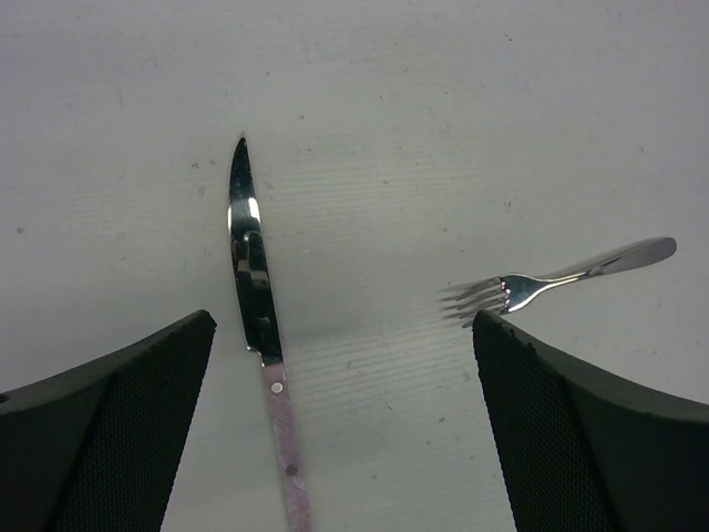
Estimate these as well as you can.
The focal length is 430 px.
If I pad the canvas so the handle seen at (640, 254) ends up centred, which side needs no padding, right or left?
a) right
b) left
b
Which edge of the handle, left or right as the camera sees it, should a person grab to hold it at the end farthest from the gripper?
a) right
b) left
a
